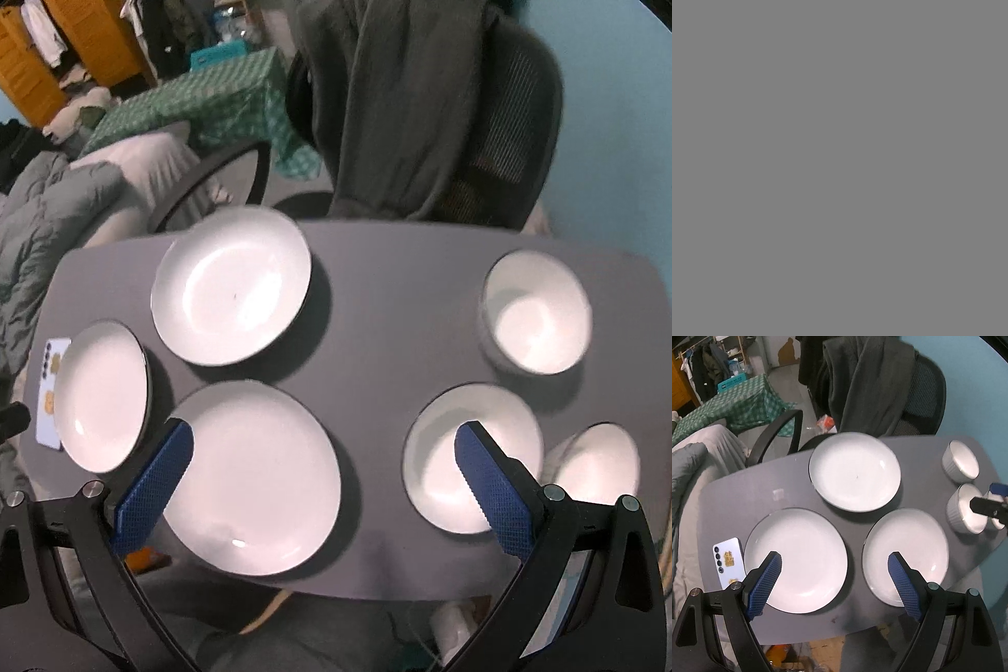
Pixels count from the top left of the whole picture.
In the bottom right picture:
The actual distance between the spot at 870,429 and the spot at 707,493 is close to 53.4 centimeters.
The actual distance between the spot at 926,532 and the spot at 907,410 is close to 41.1 centimeters.
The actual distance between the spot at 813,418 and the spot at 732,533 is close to 127.4 centimeters.
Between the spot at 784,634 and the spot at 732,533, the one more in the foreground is the spot at 784,634.
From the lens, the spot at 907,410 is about 43.5 centimeters away.
